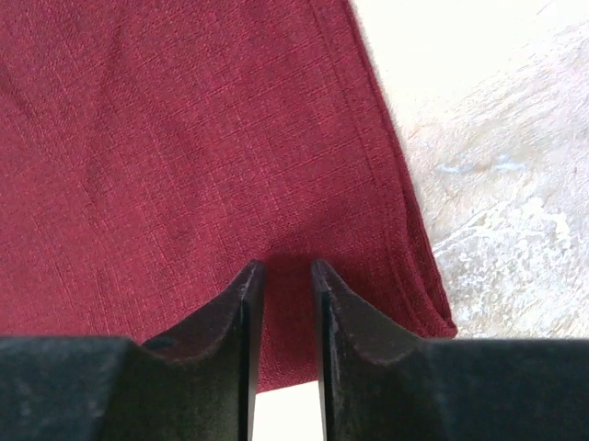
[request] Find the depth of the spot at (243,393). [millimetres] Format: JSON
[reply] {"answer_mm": 96}
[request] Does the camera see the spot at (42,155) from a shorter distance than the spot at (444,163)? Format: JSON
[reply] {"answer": false}
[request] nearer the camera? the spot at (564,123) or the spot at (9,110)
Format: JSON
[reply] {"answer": "spot at (564,123)"}
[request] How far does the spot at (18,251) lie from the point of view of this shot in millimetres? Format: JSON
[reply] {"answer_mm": 172}
